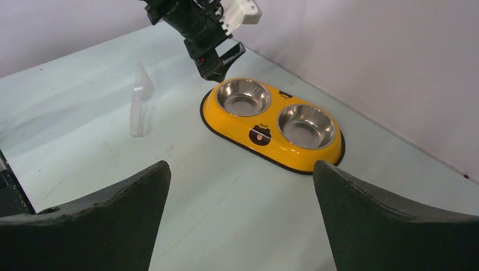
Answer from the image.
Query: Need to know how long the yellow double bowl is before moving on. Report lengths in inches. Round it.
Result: 14
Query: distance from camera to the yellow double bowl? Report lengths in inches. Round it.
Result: 22
